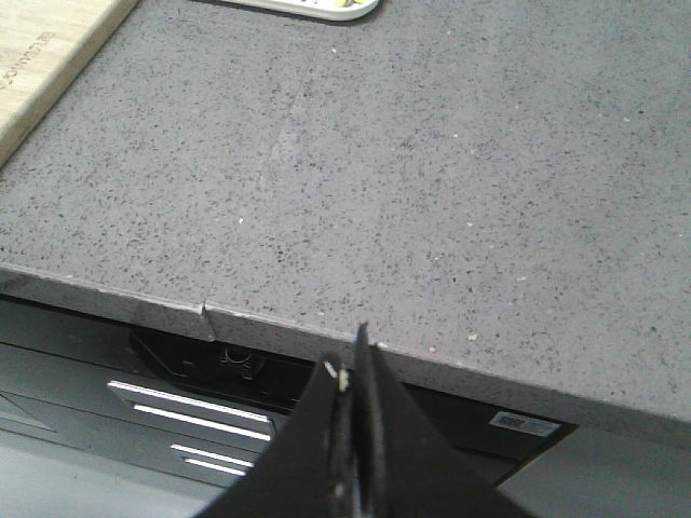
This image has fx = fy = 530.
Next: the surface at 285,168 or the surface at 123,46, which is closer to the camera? the surface at 285,168
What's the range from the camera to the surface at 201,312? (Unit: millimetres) around 279 mm
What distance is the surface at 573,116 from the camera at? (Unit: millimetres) around 367 mm
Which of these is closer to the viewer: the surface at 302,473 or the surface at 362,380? the surface at 302,473
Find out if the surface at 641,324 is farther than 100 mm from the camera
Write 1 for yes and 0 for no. 1
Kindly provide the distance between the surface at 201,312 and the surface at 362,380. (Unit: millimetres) around 197 mm
